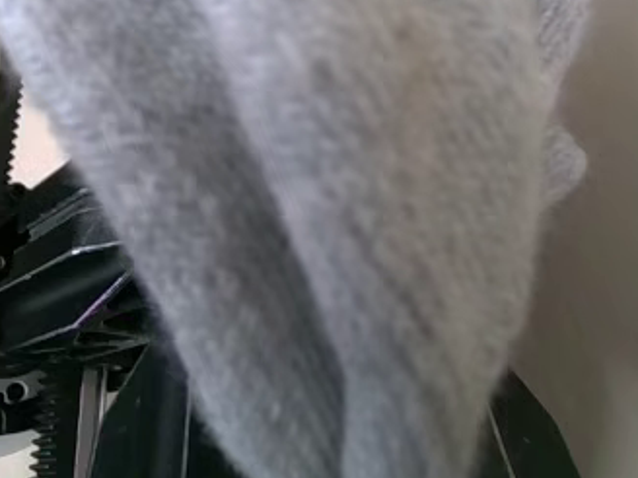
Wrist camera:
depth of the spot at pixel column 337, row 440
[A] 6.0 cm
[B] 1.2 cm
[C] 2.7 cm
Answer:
[A] 6.0 cm
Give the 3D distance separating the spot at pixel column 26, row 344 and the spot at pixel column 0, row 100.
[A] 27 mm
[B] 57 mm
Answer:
[B] 57 mm
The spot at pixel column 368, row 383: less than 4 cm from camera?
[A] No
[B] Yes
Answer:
[A] No
